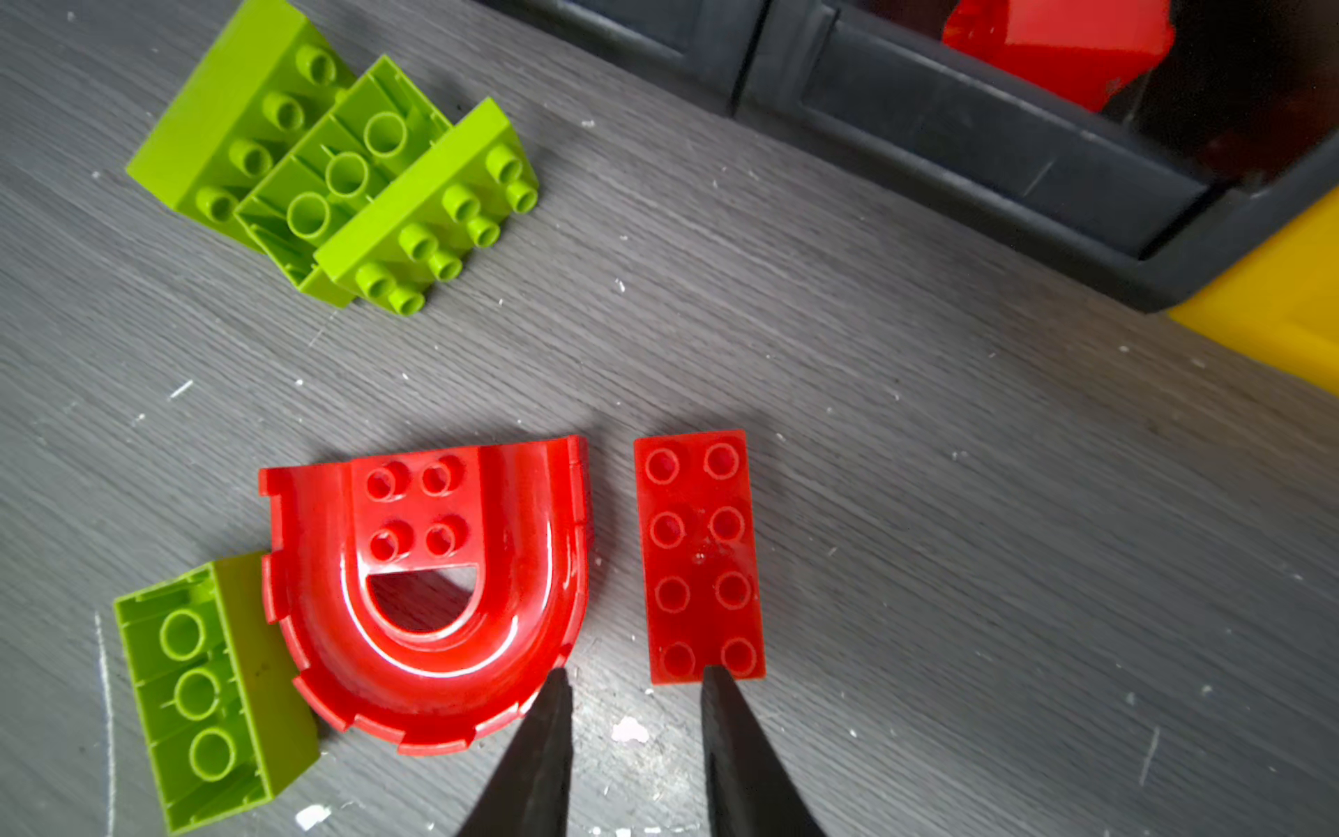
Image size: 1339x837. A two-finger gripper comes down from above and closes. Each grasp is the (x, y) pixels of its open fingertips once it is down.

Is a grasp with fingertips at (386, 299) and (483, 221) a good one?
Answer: No

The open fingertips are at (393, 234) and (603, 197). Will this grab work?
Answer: No

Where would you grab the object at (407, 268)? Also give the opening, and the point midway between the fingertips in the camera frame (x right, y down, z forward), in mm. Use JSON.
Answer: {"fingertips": [[475, 329], [518, 105]], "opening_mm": 69, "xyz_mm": [-48, -60, 148]}

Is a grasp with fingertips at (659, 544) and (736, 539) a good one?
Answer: No

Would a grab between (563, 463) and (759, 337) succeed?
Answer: No

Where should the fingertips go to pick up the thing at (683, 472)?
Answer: [[609, 549], [787, 534]]

